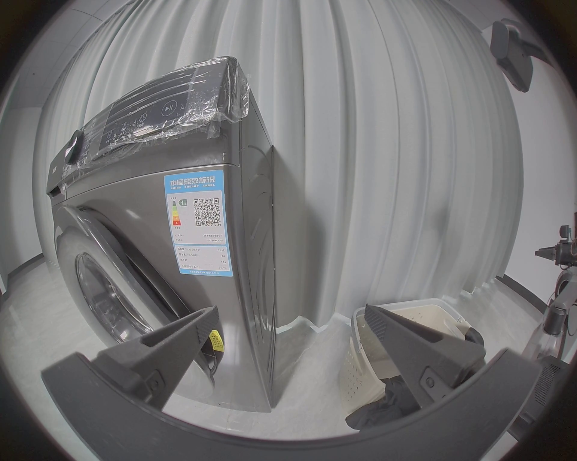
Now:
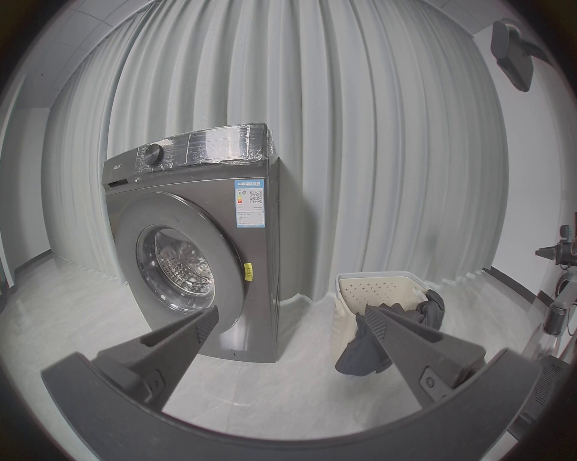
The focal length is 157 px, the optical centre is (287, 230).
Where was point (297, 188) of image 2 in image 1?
[299, 189]
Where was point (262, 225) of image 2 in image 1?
[227, 272]
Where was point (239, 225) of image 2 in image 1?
[183, 270]
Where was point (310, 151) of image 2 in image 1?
[316, 138]
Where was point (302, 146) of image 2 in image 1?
[305, 132]
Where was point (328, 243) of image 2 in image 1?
[338, 260]
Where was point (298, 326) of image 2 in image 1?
[299, 361]
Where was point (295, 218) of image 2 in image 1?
[295, 228]
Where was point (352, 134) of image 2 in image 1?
[369, 119]
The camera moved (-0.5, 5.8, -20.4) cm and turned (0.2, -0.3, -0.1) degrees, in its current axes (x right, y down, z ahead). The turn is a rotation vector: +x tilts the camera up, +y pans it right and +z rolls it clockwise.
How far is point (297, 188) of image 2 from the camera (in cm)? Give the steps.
Match in image 1: (299, 189)
Lens distortion: small
Corrected for the turn = (299, 189) rotated by (-0.2, 0.3, 0.1) degrees = (300, 190)
Disparity in x = 300 − 297 = 3 px, too small to triangulate
Estimated depth ≈ 78.3 cm
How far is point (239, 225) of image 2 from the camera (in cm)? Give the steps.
Match in image 1: (183, 270)
Lens distortion: too large to triangulate
Estimated depth ≈ 36.3 cm
